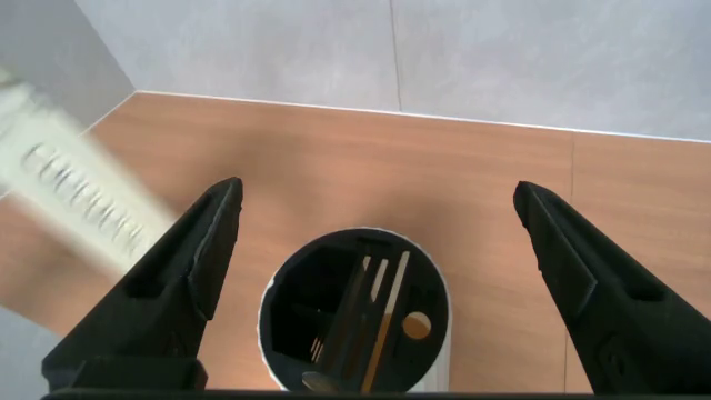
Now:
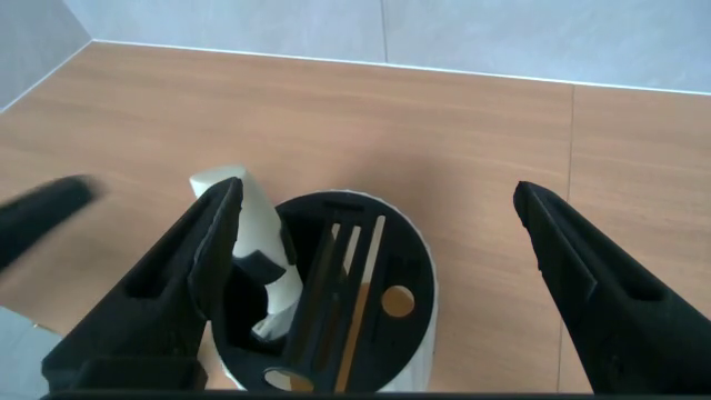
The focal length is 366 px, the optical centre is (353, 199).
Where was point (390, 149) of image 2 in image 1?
[405, 190]
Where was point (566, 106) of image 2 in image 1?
[567, 151]
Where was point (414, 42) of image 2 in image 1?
[426, 95]
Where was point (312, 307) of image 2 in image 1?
[343, 329]
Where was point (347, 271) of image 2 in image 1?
[374, 298]
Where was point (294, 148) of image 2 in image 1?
[317, 189]
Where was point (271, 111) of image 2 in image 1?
[295, 155]
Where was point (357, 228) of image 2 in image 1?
[385, 261]
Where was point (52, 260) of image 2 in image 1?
[97, 290]
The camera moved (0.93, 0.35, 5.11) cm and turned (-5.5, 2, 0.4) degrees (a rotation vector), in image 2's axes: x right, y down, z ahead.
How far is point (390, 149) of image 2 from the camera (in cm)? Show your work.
In image 1: (405, 190)
Lens distortion: small
Corrected for the turn = (405, 190) rotated by (5.5, -2, -0.4) degrees = (392, 154)
Disparity in y = 154 − 149 = 5 px, too small to triangulate
Depth by eye ≈ 58.8 cm
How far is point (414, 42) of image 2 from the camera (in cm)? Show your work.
In image 1: (426, 95)
Lens distortion: small
Corrected for the turn = (426, 95) rotated by (5.5, -2, -0.4) degrees = (414, 56)
Disparity in y = 56 − 42 = 14 px
Pixels from centre = 56 − 199 = -143 px
Depth = (focal length × move down − pixels from centre × move ahead) ÷ disparity = (366 × 0.35 − (-143) × 5.11) ÷ 14 = (128.1 − (-730.73)) ÷ 14 = 858.83 ÷ 14 = 61.3 cm
